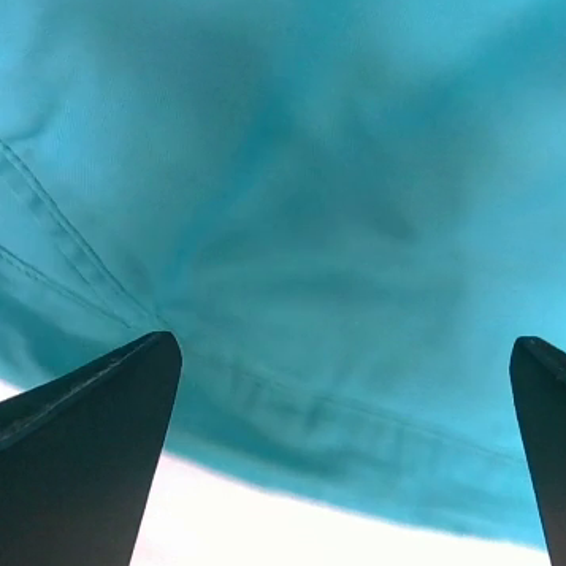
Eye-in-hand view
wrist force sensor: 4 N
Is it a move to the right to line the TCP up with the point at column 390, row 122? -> yes
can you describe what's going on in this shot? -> A close, slightly blurry view of blue-green fabric with stitched seams and soft creases fills most of the frame. Two dark gripper fingers poke in from the lower left and lower right. Below the fabric's edge there's a bright, whitish surface.
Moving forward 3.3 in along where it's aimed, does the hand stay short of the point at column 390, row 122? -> no
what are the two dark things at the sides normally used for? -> they're gripper fingers, used for grasping and holding objects.
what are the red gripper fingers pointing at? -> they're black, not red, and point at fabric
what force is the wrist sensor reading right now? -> the wrist force sensor reads 4 N.
